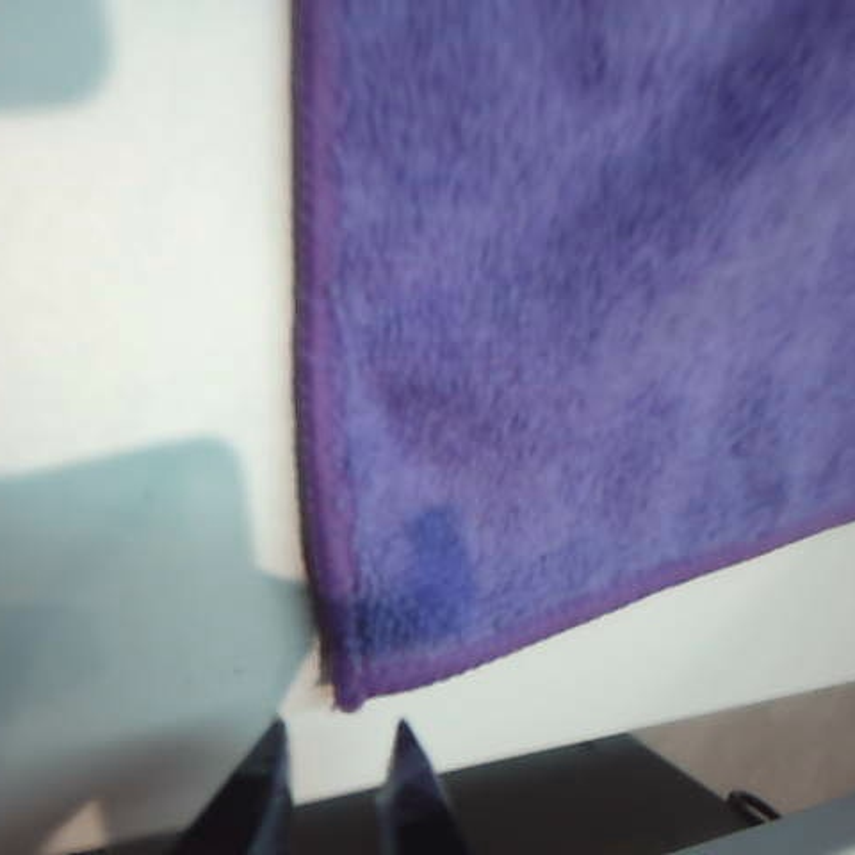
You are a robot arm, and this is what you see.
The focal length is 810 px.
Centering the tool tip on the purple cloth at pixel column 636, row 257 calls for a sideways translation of 4.3 centimetres right.
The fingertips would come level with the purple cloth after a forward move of 6.2 centimetres.
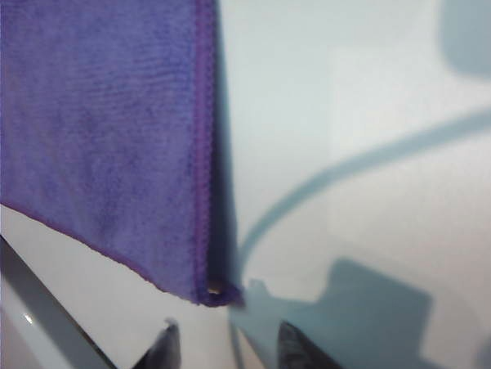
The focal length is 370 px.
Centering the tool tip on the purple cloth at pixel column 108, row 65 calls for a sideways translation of 4.5 centimetres left.
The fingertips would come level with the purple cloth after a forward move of 6.3 centimetres.
